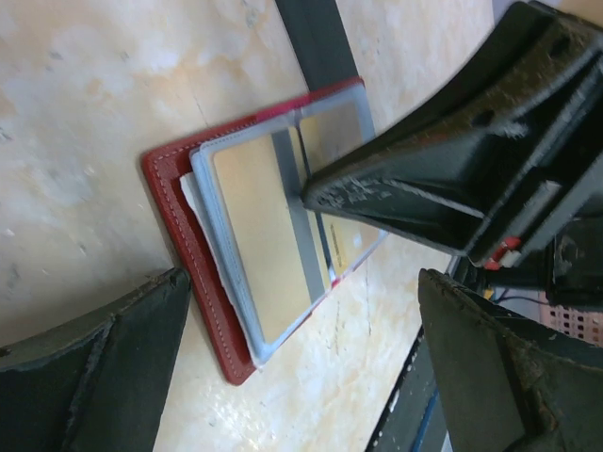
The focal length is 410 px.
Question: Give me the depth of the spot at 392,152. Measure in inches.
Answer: 6.7 in

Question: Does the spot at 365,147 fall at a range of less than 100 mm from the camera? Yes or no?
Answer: No

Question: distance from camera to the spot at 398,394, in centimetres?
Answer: 31.0 cm

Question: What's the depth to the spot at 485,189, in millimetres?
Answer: 177 mm

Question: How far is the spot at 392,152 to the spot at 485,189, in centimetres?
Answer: 4.5 cm

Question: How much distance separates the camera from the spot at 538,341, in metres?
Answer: 0.082 m

